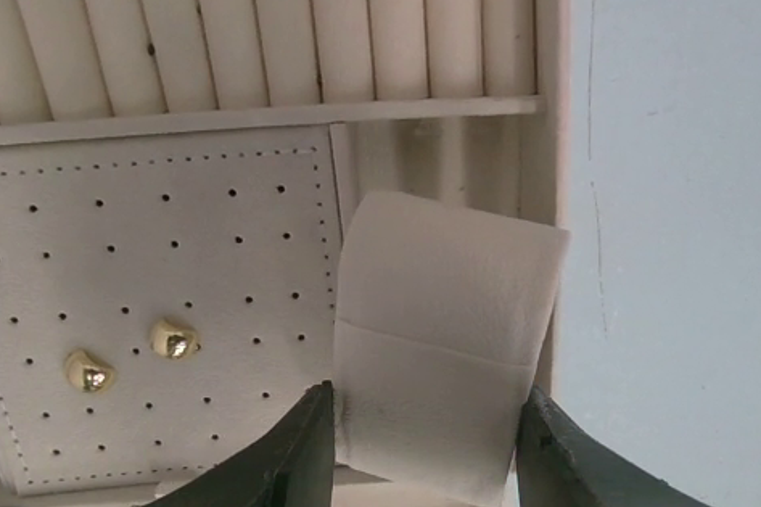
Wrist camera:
Estimate the true distance between the pale block @ [438, 354] and the perforated panel @ [124, 256]. Give it in centimetres. Round it. 9 cm.
depth check: the pale block vs the perforated panel, which is farther The perforated panel.
Let's figure out how wide the pale block is. Give it in centimetres. Round it. 5 cm.
